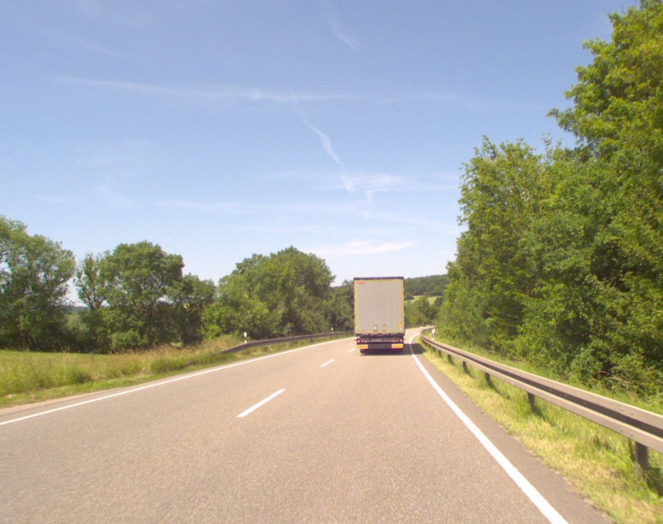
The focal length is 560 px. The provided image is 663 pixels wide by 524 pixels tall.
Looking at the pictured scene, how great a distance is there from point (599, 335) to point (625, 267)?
1.78 metres

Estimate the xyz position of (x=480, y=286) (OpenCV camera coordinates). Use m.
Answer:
(9.07, 1.53, 33.45)

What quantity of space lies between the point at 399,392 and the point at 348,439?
5.15 m

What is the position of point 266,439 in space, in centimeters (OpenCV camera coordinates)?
(-86, 240, 753)

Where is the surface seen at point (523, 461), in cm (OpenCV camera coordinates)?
(213, 217, 589)

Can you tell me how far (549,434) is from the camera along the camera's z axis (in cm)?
688

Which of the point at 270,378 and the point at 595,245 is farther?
the point at 270,378

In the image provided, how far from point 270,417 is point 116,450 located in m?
2.84

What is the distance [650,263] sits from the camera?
10.7 m

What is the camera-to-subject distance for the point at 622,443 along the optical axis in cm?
539

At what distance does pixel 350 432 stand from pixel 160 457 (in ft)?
8.60

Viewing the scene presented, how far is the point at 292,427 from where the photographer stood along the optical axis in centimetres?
839

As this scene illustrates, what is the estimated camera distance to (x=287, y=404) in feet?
35.3

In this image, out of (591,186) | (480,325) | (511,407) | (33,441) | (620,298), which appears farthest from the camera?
(480,325)

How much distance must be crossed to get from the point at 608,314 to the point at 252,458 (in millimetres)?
10492

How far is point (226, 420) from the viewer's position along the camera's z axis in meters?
9.24

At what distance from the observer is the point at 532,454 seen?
6.03 meters

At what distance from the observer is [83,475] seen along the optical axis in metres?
5.78

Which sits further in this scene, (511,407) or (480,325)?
(480,325)

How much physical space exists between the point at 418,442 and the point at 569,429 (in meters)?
2.02

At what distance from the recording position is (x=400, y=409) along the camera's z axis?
990 centimetres

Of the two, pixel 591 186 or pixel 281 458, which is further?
pixel 591 186

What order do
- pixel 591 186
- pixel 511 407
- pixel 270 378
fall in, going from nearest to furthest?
1. pixel 511 407
2. pixel 591 186
3. pixel 270 378
